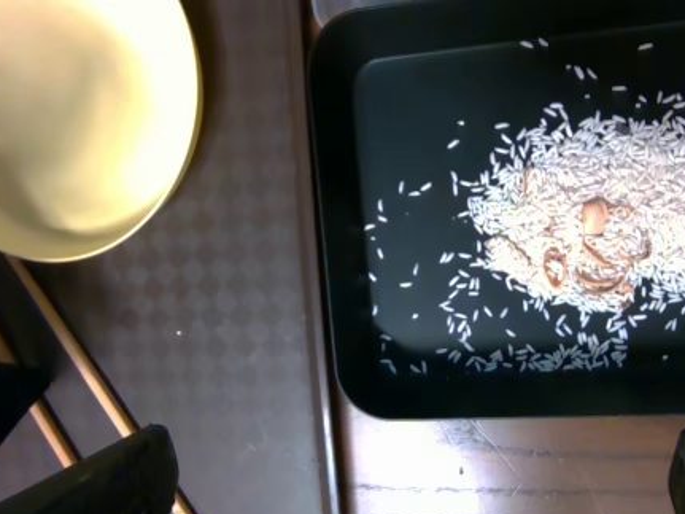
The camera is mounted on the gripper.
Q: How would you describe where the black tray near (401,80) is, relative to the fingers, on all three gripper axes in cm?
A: left by 0.9, up by 5.7 and forward by 20.9
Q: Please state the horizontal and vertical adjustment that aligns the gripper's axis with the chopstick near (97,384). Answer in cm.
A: left by 19.5 and down by 11.3
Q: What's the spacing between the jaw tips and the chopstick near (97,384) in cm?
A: 29.1
